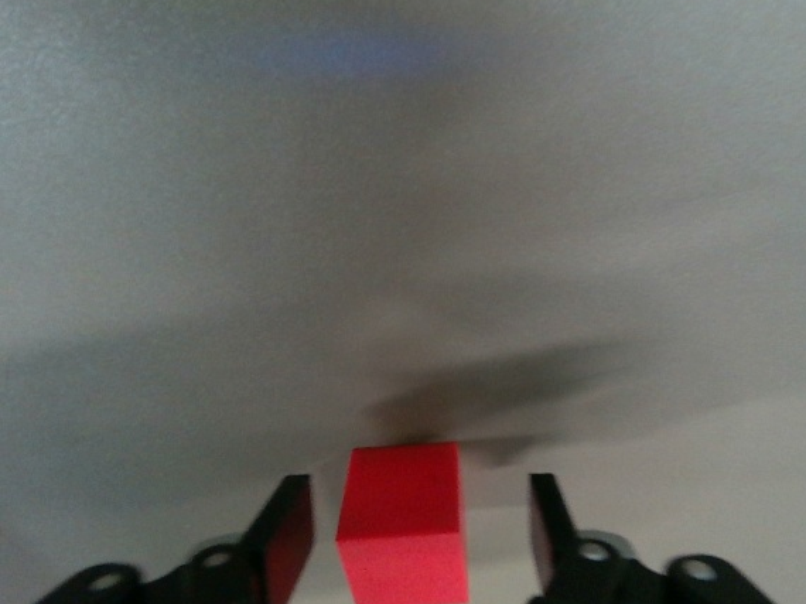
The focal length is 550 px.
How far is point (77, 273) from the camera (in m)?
0.143
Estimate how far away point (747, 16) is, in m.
0.115
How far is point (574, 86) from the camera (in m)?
0.121
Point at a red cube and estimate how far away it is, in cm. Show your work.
Position in the image: (400, 535)
Endpoints: (339, 530), (463, 522)
Apparent size = sqrt((463 - 339)^2 + (530 - 522)^2) = 124 px
Actual size ≈ 3.5 cm
Depth = focal length * actual size / apparent size = 550 * 3.5 / 124 = 15.5 cm
